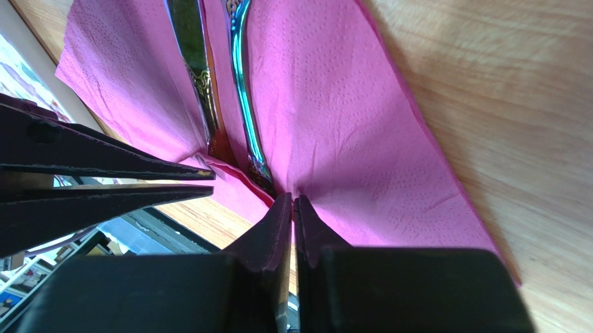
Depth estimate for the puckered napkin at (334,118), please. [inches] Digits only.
4
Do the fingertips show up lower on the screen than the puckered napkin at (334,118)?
yes
